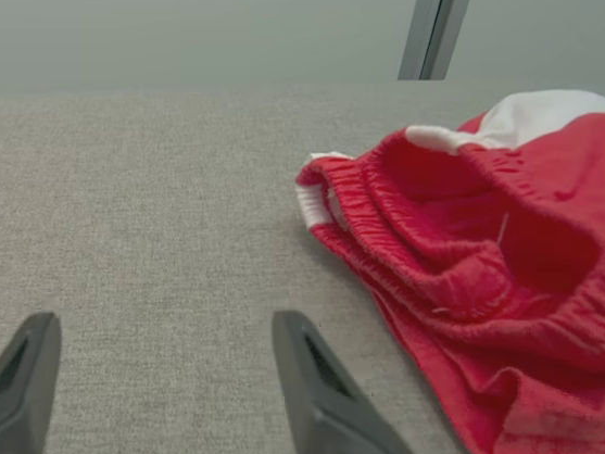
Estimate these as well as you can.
How distant is pixel column 339, row 242 from pixel column 9, row 383?
1) 12.2 inches 2) 6.0 inches 3) 24.9 inches
2
I need to know if pixel column 22, row 104 is closer than 7 inches to the camera.
1) Yes 2) No
2
Would pixel column 339, row 242 be farther from the viewpoint than pixel column 76, row 356?
1) No 2) Yes
2
I'm trying to tell which is farther from the camera, pixel column 521, row 413 or pixel column 9, row 383.
1) pixel column 9, row 383 2) pixel column 521, row 413
2
I need the actual distance from pixel column 521, row 413 to pixel column 22, row 104, not the on-screen one.
1) 14.2 inches 2) 30.9 inches
1
Give me the depth of pixel column 405, row 41.
1) 19.3 inches 2) 28.4 inches 3) 41.7 inches 4) 61.4 inches
2
In the actual world, pixel column 537, row 449 is how far from pixel column 405, row 41?
1) 46.7 inches 2) 25.0 inches 3) 163.7 inches 4) 87.5 inches
2
How far does the camera sit from pixel column 537, row 449?
1) 6.2 inches 2) 3.2 inches
1
